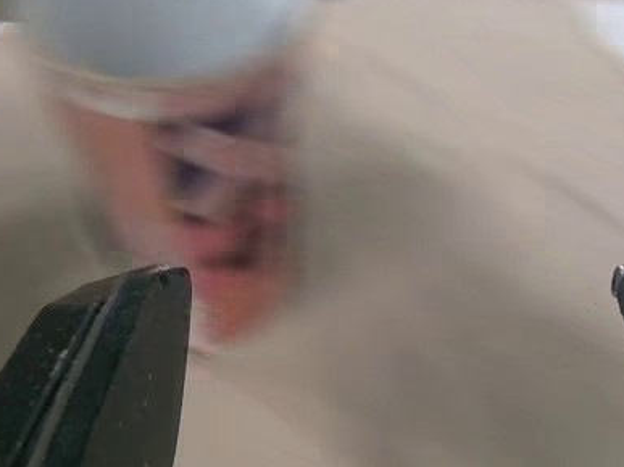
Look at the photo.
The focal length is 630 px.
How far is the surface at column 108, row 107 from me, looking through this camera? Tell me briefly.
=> Close to 15.8 cm.
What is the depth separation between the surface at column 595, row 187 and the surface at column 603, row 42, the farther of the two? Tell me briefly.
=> The surface at column 603, row 42 is farther by 17.1 cm.
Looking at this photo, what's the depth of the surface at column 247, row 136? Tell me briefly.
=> It's 17.2 cm away.
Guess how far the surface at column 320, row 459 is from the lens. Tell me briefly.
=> Roughly 19.7 cm.
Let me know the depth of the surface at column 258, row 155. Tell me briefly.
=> The camera is 18.0 cm from the surface at column 258, row 155.
